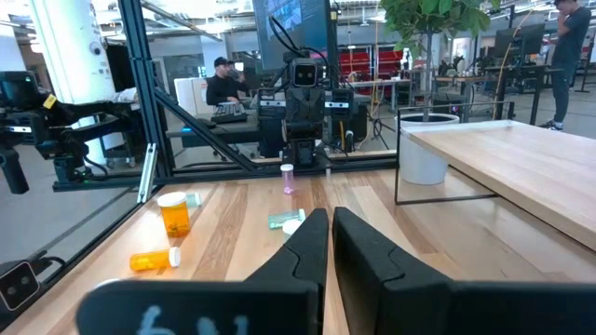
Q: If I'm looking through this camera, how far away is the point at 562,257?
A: Around 39.3 cm
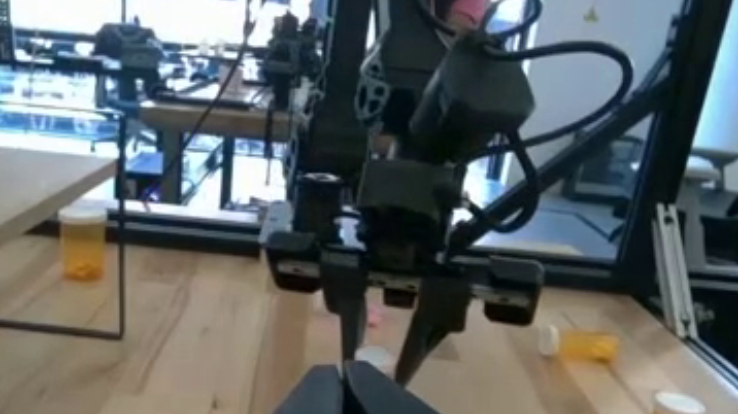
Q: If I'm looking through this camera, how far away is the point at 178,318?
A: Around 56.4 cm
